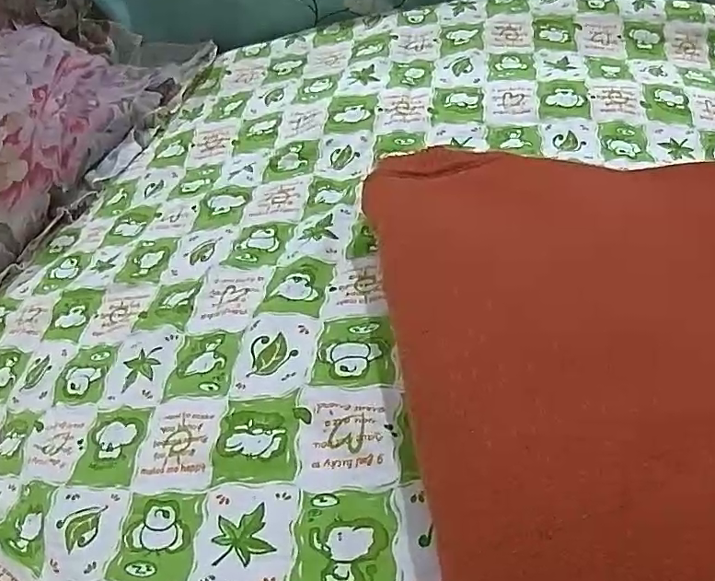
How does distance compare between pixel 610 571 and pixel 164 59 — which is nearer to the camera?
pixel 610 571

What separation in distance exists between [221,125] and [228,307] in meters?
0.229

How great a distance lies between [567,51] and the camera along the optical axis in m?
0.435

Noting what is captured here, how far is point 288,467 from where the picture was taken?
0.709 ft

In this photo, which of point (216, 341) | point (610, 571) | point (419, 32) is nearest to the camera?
point (610, 571)

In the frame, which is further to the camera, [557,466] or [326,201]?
[326,201]

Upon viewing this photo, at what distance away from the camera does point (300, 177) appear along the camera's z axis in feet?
1.299

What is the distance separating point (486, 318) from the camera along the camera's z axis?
0.207 m

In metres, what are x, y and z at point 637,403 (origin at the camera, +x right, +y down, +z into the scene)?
(0.089, 0.034, 0.165)

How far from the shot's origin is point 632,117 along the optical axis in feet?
1.233

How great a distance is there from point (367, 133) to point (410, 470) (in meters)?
0.278

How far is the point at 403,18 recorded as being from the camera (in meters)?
0.490

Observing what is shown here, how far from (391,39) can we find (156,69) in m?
0.240

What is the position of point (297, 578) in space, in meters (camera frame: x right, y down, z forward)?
(-0.024, 0.096, 0.177)

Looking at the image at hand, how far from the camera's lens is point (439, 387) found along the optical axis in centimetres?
18.6

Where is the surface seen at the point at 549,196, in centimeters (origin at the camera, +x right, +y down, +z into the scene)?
(9.2, -4.9, 26.9)

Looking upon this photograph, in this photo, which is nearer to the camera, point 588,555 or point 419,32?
point 588,555

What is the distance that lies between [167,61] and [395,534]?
0.537m

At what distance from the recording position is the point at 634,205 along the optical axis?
0.846 feet

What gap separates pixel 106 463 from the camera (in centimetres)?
24.0

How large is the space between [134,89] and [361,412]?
17.40 inches

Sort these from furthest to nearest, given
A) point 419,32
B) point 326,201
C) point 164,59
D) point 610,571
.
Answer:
point 164,59
point 419,32
point 326,201
point 610,571

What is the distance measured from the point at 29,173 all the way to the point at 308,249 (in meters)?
0.287
